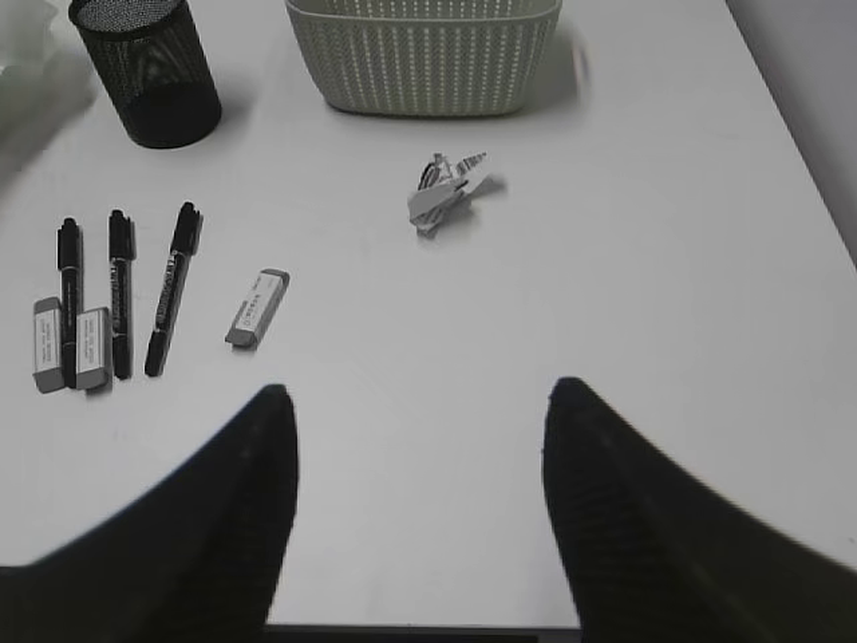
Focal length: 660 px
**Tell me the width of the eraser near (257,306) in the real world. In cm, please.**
2.1 cm

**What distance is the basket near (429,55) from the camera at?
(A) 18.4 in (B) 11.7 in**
A

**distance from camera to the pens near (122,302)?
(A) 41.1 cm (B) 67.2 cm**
A

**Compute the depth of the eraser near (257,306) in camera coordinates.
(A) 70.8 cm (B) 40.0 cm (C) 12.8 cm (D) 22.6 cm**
B

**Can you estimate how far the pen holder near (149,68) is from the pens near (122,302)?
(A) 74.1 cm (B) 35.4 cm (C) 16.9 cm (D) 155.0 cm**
C

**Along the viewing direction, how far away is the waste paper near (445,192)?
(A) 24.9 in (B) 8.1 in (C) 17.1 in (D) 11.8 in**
C

